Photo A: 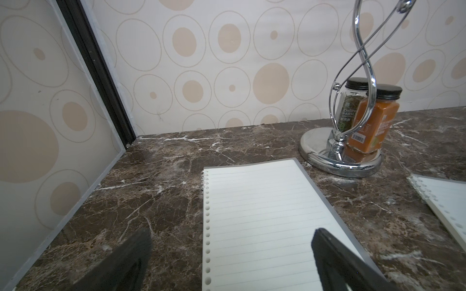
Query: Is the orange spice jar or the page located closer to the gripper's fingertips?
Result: The page.
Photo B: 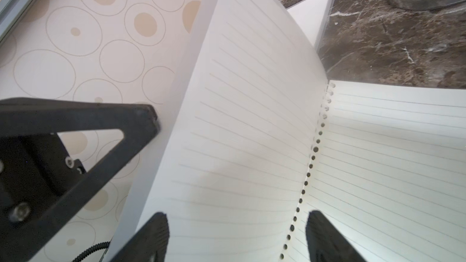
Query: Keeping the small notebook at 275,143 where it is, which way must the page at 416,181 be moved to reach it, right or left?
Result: Left.
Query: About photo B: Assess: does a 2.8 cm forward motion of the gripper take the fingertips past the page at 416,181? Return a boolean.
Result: False
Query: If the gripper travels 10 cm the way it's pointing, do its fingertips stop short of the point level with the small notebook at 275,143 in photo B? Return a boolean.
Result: False
